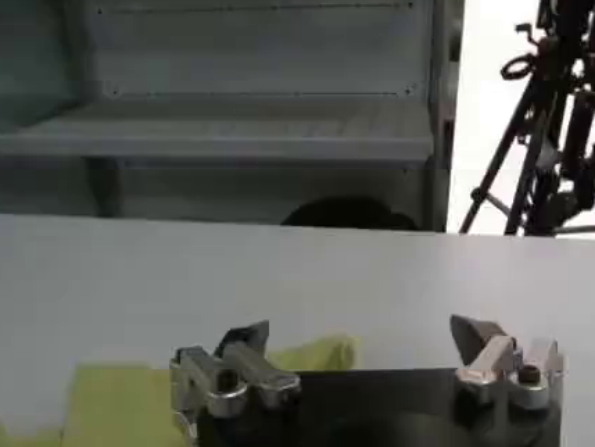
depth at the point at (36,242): 419 mm
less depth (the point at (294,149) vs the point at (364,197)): the point at (294,149)
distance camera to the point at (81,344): 288 mm
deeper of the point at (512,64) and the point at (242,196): the point at (242,196)
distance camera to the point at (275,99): 1181 mm
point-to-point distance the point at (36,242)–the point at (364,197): 919 mm
